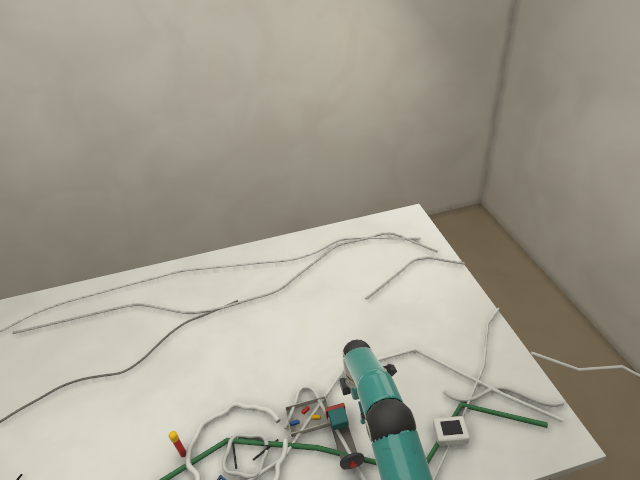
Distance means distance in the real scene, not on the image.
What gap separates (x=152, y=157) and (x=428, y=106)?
5.242 ft

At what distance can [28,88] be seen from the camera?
218.0 centimetres

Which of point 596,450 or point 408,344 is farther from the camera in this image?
point 408,344

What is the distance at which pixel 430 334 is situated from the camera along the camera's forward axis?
1635 mm

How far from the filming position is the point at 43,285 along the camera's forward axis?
9.398 feet

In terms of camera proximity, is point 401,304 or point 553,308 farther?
point 553,308

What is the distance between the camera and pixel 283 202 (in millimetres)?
2939

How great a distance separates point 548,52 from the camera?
236.3 centimetres

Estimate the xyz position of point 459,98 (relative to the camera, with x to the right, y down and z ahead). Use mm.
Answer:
(829, -840, 2802)

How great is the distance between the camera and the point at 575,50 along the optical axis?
2.187 meters

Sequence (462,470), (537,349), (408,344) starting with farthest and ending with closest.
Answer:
(537,349) > (408,344) > (462,470)

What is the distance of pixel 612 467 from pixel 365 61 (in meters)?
2.199

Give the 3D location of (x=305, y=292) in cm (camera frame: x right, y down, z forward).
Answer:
(-5.6, 20.4, 183.6)

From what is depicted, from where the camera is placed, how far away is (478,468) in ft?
4.212

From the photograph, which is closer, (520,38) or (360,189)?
(520,38)

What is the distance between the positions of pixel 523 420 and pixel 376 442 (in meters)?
0.728

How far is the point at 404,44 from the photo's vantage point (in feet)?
8.237

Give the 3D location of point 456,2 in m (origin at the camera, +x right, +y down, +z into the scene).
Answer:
(0.707, -1.230, 2.443)

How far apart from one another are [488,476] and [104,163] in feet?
7.419

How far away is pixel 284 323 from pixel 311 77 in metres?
1.396

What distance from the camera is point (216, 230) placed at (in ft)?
9.647

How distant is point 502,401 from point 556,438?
16.6cm

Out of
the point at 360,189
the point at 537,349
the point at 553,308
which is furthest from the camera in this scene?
the point at 360,189
